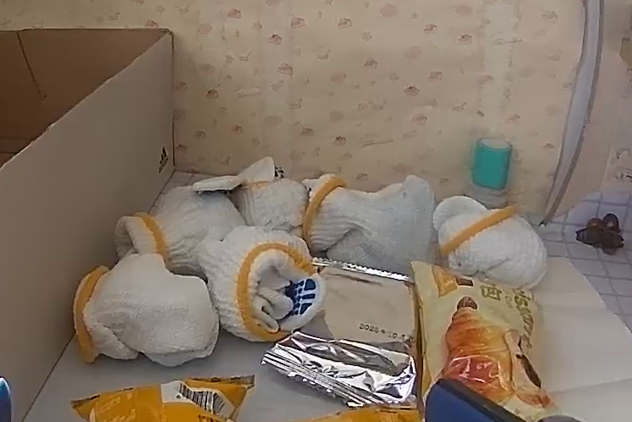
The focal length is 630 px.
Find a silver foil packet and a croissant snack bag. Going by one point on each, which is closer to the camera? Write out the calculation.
Silver foil packet: pixel (359, 375), depth ≈ 29.7 cm
Croissant snack bag: pixel (476, 330), depth ≈ 26.9 cm
Depths: 26.9 < 29.7
Answer: croissant snack bag
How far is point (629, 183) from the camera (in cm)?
39.6
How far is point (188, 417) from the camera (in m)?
0.24
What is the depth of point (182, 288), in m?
0.31
